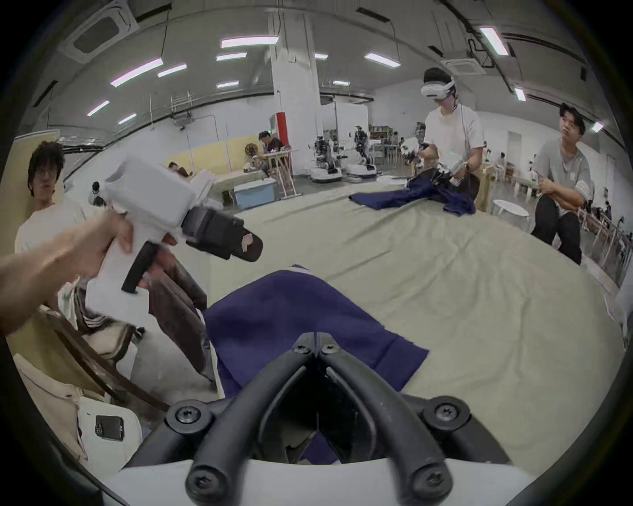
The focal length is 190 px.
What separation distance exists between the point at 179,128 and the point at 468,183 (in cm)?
818.0

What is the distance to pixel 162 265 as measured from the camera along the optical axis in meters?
0.431

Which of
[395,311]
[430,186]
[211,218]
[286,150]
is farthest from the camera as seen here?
[286,150]

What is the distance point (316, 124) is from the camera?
12.256 feet

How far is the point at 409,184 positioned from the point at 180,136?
774.2 cm

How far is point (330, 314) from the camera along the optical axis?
0.883 feet

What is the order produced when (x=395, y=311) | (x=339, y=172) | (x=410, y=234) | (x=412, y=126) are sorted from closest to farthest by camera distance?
(x=395, y=311) → (x=410, y=234) → (x=339, y=172) → (x=412, y=126)

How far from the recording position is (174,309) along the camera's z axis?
43.6cm

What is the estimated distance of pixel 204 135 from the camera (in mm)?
5264

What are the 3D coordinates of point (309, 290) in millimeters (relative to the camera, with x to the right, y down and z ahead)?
(-11, 61, 307)

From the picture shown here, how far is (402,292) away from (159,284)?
1.993 ft

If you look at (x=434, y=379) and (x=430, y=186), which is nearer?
(x=434, y=379)

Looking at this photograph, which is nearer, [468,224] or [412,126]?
[468,224]

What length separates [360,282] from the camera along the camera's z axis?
0.376 meters

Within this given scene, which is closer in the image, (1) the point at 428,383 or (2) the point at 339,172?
(1) the point at 428,383

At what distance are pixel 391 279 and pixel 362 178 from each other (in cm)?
382.3

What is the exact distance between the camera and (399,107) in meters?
6.983

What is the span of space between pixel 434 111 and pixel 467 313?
4.385ft

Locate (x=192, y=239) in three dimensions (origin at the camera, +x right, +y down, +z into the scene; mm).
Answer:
(-131, -15, 170)

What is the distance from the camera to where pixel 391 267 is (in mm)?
403

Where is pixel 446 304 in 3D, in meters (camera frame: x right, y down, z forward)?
(0.242, 0.095, 0.288)

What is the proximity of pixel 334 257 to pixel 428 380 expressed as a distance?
340mm

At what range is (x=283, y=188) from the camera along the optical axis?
9.550 feet
